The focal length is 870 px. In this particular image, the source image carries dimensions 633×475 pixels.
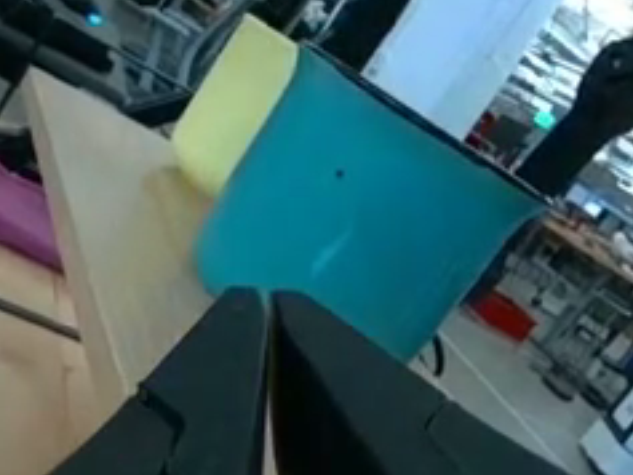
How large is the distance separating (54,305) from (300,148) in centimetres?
30.9

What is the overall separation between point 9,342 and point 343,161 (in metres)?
0.28

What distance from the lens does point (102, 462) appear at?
62 millimetres

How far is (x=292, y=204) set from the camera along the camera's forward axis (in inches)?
13.23

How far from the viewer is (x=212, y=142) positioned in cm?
45.6

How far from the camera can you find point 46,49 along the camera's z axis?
0.93 meters

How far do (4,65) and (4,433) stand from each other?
555 millimetres

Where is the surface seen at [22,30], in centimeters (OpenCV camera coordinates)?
(-33.0, -23.2, 92.3)

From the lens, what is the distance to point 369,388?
7.9 centimetres

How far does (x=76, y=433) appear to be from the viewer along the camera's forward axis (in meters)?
0.47

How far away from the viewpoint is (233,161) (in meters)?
0.45

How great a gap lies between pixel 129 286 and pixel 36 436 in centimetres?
20.2

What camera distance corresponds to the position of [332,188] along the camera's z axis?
12.84 inches

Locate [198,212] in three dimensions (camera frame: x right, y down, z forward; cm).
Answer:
(-5.8, -1.3, 41.5)

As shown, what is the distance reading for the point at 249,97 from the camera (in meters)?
0.44

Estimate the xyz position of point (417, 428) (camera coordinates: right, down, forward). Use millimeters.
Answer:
(8, 15, 71)
